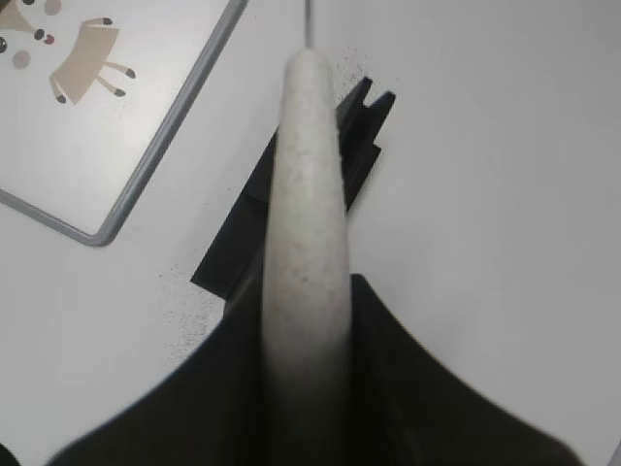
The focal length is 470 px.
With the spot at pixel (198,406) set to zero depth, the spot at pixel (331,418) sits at 2.4 cm.
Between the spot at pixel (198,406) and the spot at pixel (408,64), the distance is 34.6 cm.
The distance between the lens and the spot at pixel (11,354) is 33.7 cm.
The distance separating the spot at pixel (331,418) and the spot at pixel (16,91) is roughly 33.7 cm.
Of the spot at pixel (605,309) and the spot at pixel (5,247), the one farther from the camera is the spot at pixel (605,309).
